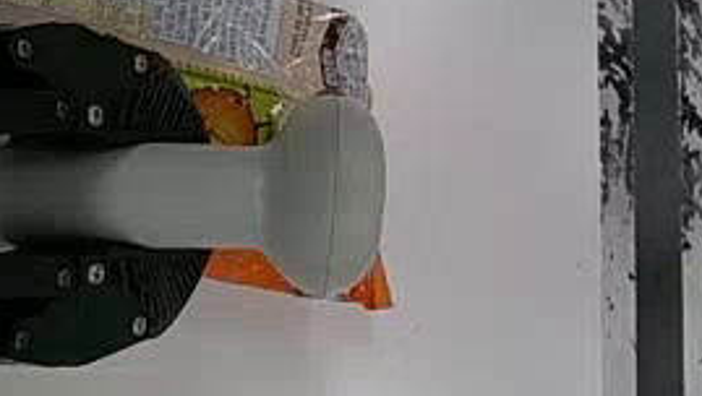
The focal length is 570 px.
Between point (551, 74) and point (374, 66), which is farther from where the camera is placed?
point (551, 74)

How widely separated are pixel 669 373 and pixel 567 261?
1.844 meters

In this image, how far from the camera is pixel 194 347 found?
291mm

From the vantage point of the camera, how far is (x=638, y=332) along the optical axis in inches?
72.68

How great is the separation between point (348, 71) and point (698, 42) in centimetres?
254.3

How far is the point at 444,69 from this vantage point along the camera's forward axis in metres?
0.402

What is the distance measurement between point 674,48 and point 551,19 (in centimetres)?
206.1

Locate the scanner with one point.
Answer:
[330, 199]

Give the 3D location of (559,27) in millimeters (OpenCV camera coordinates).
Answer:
(183, -150, 482)

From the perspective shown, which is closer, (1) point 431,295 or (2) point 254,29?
(2) point 254,29

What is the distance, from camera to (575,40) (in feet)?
1.621

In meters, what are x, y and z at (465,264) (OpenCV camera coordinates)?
(0.082, 0.047, 0.398)

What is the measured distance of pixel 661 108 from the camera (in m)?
2.055

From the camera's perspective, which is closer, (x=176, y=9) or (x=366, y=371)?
(x=176, y=9)

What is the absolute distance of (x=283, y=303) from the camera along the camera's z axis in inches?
12.56

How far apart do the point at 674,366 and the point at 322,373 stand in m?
2.078

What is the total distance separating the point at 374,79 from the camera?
366 millimetres

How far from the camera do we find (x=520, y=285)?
0.429m
